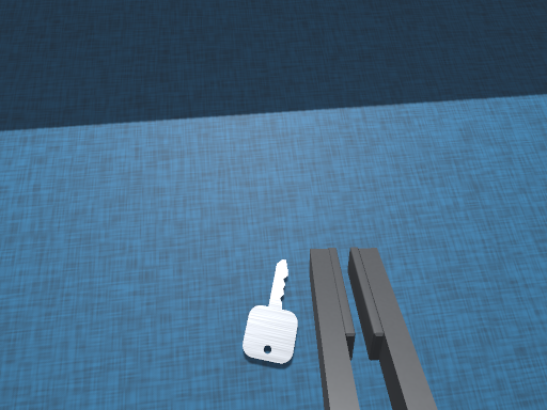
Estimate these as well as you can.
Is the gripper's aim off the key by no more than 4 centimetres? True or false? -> False.
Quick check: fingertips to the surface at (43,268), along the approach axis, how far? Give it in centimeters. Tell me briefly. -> 6.9 centimetres from the fingertips.
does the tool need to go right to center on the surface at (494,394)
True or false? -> True.
